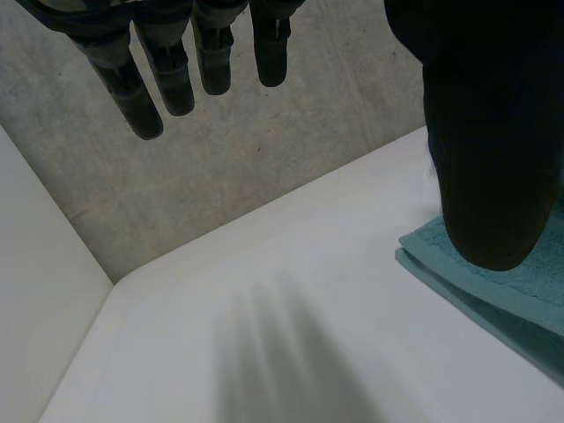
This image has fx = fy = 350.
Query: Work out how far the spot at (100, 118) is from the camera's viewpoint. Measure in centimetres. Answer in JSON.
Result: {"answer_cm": 57.5}
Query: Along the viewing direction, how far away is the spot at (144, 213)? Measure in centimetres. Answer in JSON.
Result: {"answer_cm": 63.1}
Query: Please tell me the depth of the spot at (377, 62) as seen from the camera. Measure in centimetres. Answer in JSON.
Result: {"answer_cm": 64.4}
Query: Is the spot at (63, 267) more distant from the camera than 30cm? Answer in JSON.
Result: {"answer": true}
